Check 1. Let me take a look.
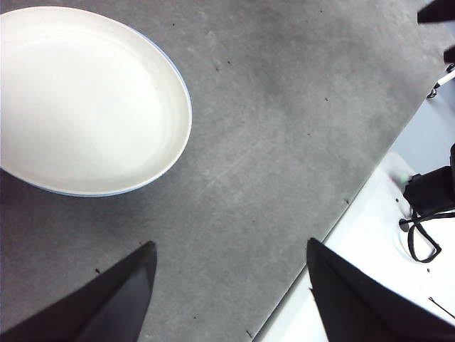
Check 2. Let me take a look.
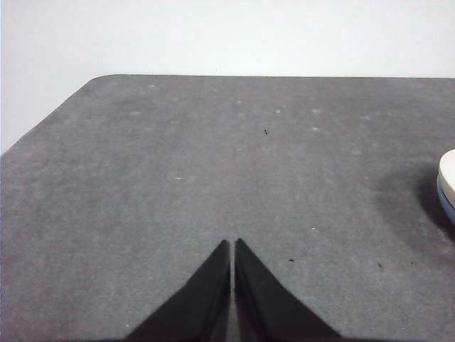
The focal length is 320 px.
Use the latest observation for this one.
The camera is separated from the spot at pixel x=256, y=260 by 10.4 cm.
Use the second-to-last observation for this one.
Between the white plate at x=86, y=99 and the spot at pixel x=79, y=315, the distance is 27.4 cm.
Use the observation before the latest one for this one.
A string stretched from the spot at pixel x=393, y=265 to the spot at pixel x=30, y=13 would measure 49.7 cm.
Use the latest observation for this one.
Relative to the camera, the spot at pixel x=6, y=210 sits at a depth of 31.9 cm.
